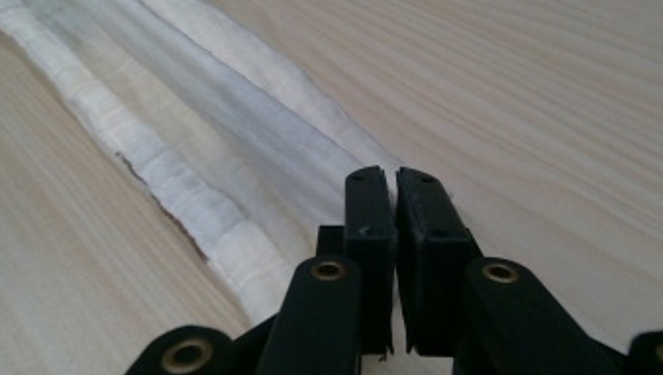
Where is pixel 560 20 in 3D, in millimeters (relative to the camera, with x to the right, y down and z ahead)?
(116, -85, 208)

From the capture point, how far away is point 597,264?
142 millimetres

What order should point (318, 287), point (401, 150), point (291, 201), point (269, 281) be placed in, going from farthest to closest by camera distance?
1. point (401, 150)
2. point (291, 201)
3. point (269, 281)
4. point (318, 287)

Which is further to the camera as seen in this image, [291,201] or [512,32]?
[512,32]

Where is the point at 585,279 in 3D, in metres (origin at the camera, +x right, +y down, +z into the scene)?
(0.085, 0.031, 0.140)

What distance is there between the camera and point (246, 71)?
0.616 ft

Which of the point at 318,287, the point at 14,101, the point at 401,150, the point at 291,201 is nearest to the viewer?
the point at 318,287

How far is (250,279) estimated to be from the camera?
12.9 centimetres

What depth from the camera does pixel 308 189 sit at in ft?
0.473

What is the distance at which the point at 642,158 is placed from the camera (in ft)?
0.536

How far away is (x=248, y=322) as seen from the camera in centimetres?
12.2

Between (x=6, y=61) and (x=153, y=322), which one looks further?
(x=6, y=61)

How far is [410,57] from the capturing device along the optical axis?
0.651ft

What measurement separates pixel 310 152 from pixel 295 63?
0.070 metres

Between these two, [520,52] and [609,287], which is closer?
[609,287]

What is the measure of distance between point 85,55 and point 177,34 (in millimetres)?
51

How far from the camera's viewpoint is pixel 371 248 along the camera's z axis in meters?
0.074

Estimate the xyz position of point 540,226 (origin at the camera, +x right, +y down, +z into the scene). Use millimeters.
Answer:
(75, 14, 151)

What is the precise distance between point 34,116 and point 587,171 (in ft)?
0.759

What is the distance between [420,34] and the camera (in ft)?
0.679

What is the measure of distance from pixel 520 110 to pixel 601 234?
60 millimetres

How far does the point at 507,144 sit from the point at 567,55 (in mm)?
65

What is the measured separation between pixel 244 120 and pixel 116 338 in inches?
3.33
